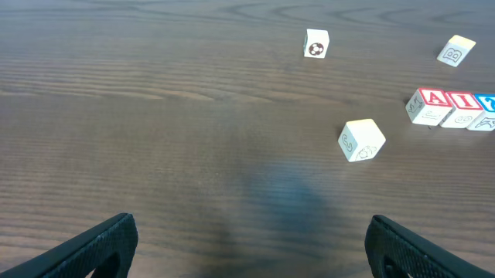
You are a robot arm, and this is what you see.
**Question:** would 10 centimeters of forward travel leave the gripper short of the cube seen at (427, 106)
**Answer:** Yes.

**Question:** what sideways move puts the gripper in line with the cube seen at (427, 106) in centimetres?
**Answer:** right by 19.7

